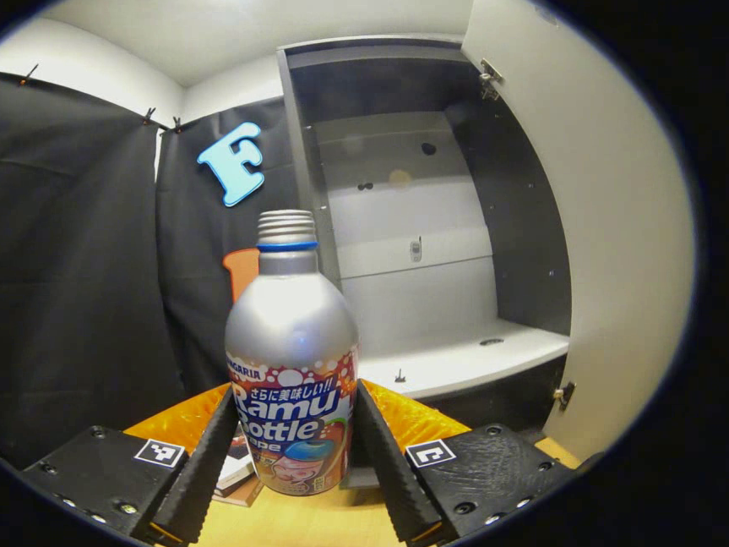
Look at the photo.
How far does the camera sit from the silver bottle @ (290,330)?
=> 3.8 inches.
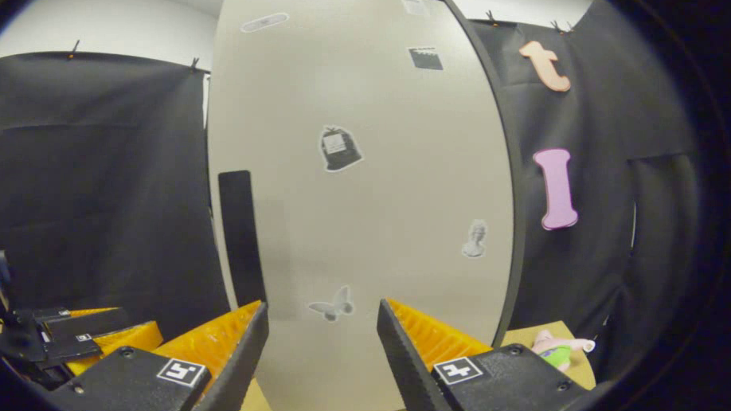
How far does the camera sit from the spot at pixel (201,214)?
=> 36.5 inches.
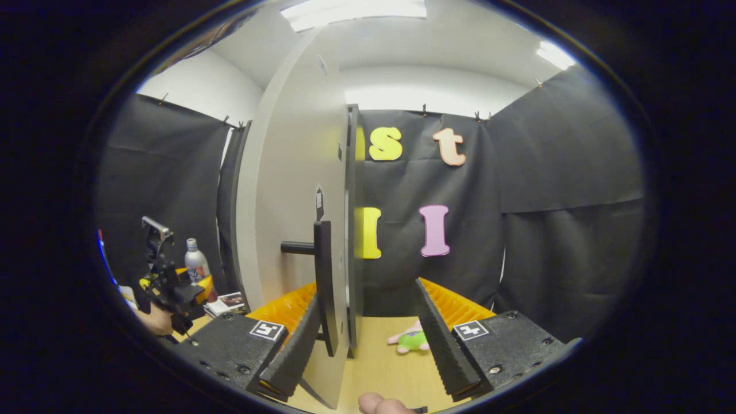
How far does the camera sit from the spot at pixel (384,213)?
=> 36.3 inches.
